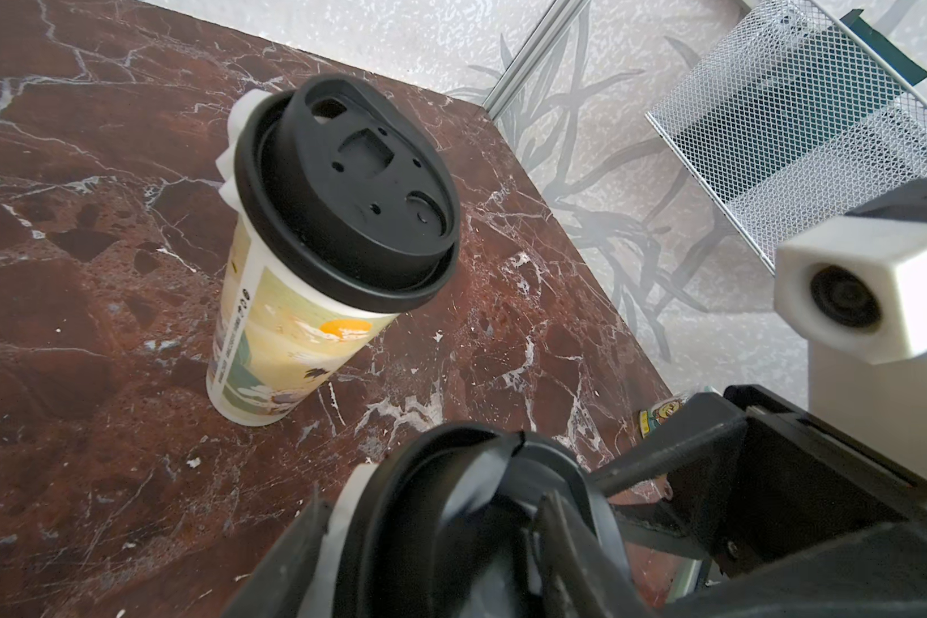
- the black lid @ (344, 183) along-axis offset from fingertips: 6 cm
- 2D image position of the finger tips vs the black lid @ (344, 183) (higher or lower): Lower
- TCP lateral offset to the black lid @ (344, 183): Left: 3 cm
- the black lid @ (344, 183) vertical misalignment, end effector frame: Up: 6 cm
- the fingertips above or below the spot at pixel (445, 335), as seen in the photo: Below
